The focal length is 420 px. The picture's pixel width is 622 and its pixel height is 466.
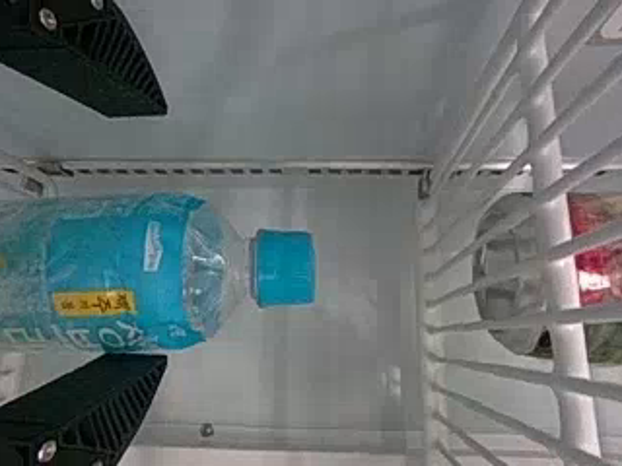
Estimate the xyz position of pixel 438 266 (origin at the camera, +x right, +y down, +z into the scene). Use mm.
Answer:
(84, 22, 278)

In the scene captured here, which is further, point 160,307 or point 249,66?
point 249,66

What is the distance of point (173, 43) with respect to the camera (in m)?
0.18

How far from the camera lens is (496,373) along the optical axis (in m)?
0.15

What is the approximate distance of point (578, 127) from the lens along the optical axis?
0.24 m

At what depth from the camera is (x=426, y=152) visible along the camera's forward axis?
0.890 feet

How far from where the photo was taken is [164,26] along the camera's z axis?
168mm

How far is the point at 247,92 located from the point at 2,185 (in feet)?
0.67

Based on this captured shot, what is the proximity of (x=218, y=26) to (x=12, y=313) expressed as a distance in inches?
5.08

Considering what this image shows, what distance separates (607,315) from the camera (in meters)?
0.09

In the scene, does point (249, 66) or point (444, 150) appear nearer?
point (249, 66)

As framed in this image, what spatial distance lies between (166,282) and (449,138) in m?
0.19

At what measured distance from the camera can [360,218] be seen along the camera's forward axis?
1.048 ft

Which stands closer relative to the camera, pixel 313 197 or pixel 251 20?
pixel 251 20

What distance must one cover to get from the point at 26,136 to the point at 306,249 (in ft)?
0.70

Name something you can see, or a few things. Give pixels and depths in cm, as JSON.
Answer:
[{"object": "blue-capped bottle", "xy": [98, 257], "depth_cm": 14.1}, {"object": "fridge", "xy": [360, 329], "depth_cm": 30.9}]

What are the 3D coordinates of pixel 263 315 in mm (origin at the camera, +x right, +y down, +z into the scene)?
(-35, 61, 315)

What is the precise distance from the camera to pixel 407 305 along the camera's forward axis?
31.0cm
